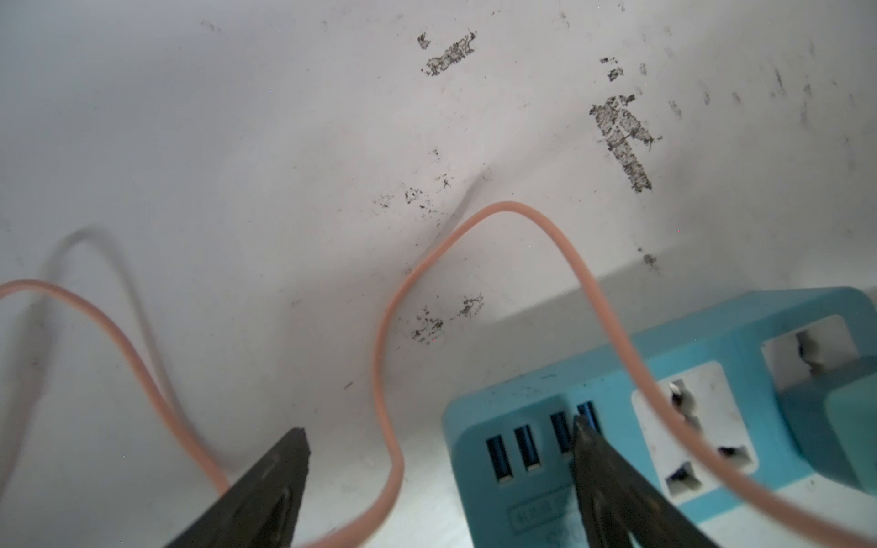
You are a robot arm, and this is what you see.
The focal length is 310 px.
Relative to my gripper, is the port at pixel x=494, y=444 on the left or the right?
right
